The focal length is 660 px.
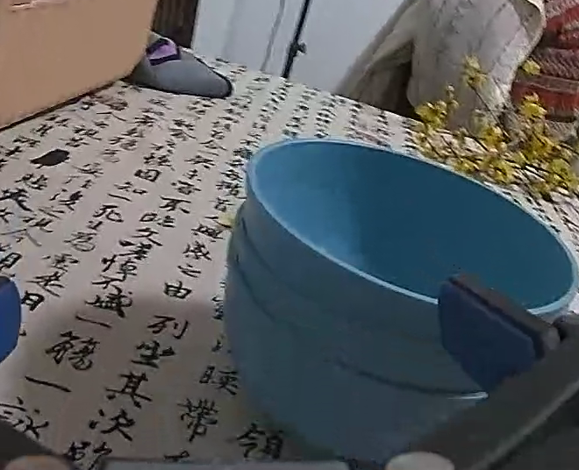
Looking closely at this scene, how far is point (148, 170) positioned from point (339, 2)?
1.73m

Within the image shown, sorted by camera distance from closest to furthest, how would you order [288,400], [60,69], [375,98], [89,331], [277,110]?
[288,400] < [89,331] < [60,69] < [277,110] < [375,98]

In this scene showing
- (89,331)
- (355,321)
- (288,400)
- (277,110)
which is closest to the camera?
(355,321)

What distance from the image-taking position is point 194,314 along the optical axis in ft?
1.21

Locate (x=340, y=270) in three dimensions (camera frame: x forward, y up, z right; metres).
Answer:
(0.225, -0.012, 0.018)

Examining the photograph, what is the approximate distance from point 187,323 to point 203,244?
9.2 cm

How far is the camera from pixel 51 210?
41.5cm

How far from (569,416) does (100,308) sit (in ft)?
0.97

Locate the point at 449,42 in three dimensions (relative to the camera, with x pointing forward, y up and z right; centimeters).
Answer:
(132.9, 39.9, 34.7)

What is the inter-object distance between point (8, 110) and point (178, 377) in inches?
10.61

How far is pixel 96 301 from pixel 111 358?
0.155ft

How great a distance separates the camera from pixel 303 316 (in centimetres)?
24.0

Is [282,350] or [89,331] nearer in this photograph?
[282,350]

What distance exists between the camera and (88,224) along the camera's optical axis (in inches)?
16.33

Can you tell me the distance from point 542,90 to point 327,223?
1187 mm

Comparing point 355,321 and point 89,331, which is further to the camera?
point 89,331

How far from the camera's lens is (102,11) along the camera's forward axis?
0.55 metres

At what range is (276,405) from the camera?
0.863 feet

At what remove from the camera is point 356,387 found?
0.792 feet

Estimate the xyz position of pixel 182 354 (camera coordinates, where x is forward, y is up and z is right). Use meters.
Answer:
(0.333, -0.063, -0.054)

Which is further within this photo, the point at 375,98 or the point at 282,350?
the point at 375,98

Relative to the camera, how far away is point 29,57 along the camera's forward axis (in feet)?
1.50

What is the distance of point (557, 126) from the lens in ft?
4.55
